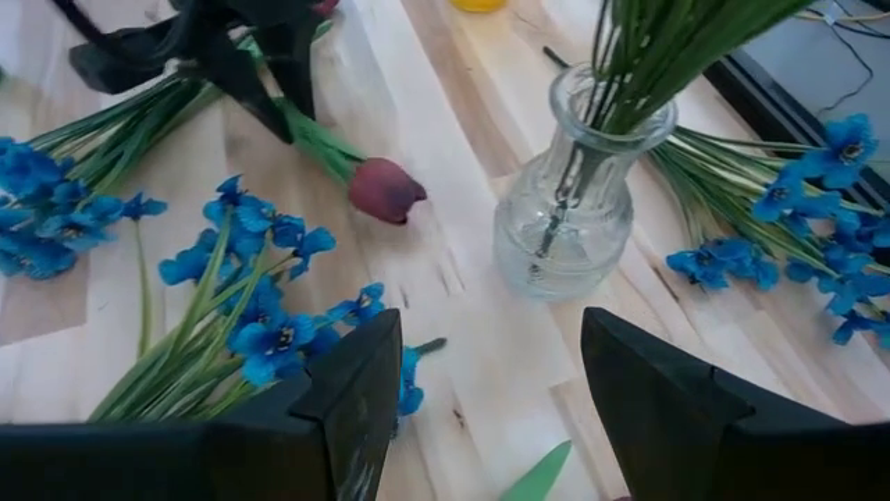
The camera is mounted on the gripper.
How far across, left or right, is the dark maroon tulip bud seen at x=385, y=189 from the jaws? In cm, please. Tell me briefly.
5.0 cm to the left, roughly.
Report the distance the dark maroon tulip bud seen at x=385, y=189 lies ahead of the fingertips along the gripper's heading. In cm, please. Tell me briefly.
17.5 cm along the approach axis.
